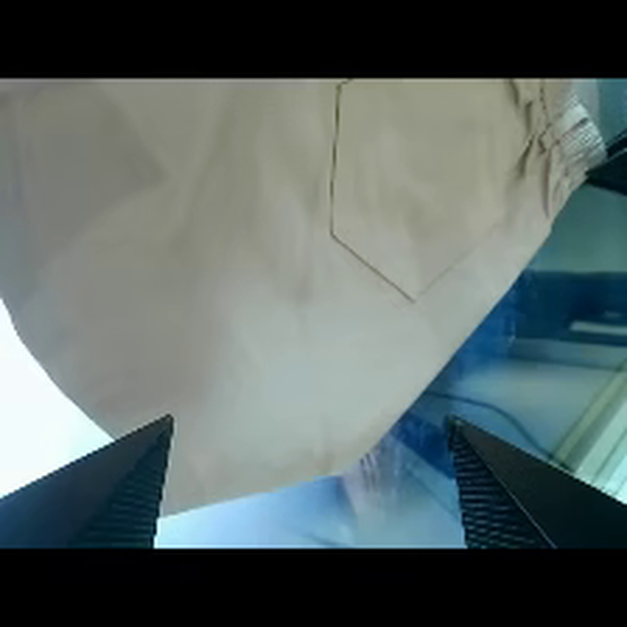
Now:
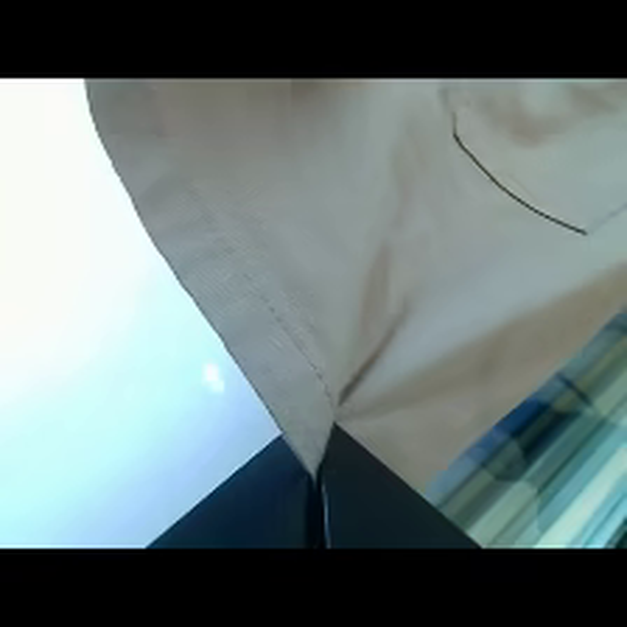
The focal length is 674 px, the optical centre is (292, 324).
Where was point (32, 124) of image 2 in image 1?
[33, 379]
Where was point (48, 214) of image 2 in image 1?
[51, 443]
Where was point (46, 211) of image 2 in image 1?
[49, 441]
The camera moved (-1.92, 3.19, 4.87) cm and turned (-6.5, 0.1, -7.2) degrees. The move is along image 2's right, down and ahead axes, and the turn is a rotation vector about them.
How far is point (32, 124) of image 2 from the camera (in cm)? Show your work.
Same point in image 1: (33, 379)
Lens distortion: small
Without the rotation = (33, 379) rotated by (6.5, -0.1, 7.2) degrees = (32, 270)
Shift in y = 270 - 124 = 146 px
Pixels from centre = 270 - 324 = -54 px
Depth = (focal length · move down - pixels from centre · move ahead) / shift = (674 · 3.19 - (-54) · 4.87) / 146 = (2150.06 - (-262.98)) / 146 = 2413.04 / 146 = 16.5 cm
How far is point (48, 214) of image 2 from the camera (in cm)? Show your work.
Same point in image 1: (51, 443)
Lens distortion: small
Without the rotation = (51, 443) rotated by (6.5, -0.1, 7.2) degrees = (44, 335)
Shift in y = 335 - 214 = 121 px
Pixels from centre = 335 - 324 = 11 px
Depth = (focal length · move down - pixels from centre · move ahead) / shift = (674 · 3.19 - 11 · 4.87) / 121 = (2150.06 - 53.57) / 121 = 2096.49 / 121 = 17.3 cm
